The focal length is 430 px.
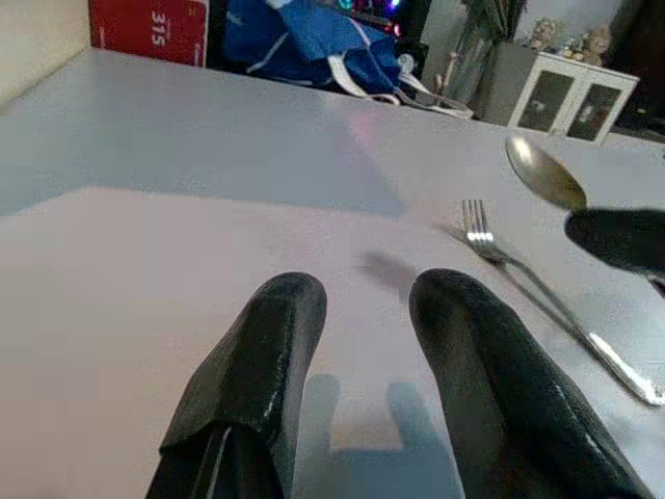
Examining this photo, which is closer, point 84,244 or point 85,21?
point 84,244

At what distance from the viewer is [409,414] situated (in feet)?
0.50

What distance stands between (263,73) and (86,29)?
0.27 meters

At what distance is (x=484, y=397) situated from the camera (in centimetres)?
6.6

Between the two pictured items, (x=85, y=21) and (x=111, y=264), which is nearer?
(x=111, y=264)

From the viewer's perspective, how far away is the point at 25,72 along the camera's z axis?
39.3 cm

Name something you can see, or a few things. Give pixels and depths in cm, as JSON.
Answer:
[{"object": "fork", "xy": [482, 240], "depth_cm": 28.9}]

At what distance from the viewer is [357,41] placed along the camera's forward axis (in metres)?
0.79

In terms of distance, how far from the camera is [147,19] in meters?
0.59

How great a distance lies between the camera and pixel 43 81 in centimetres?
42.2

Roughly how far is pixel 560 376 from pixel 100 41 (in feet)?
2.35

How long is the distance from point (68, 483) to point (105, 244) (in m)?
0.12

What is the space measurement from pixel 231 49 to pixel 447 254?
614 millimetres

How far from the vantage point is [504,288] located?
0.823 feet

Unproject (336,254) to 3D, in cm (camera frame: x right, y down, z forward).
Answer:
(0.0, 0.3, 24.5)

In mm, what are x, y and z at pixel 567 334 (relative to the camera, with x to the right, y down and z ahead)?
(124, 46, 226)

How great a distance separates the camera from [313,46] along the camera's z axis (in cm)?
73.6

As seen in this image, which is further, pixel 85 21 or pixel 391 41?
pixel 391 41
